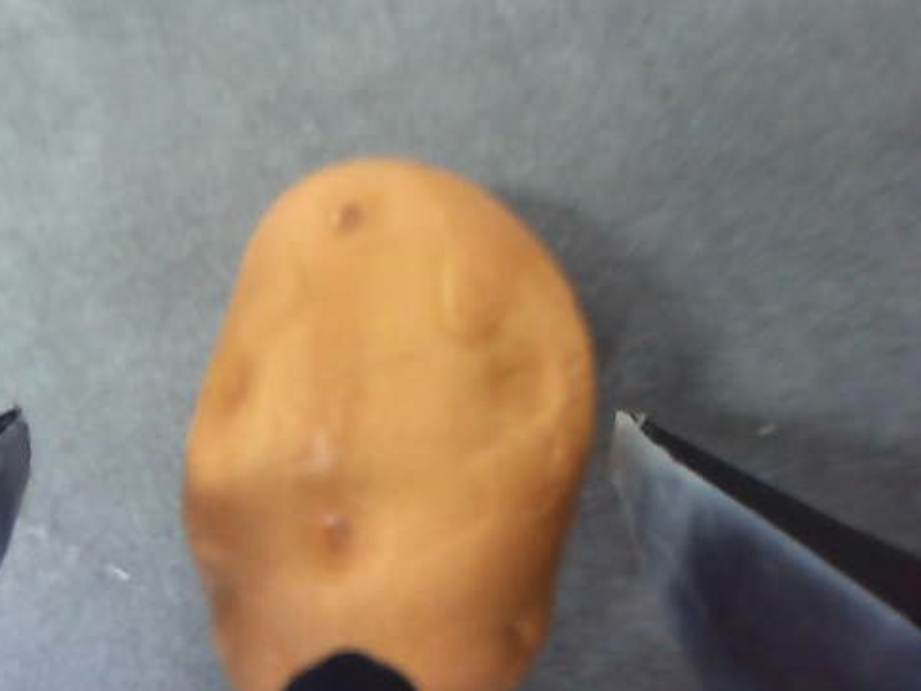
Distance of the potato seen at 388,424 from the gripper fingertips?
1.9 cm

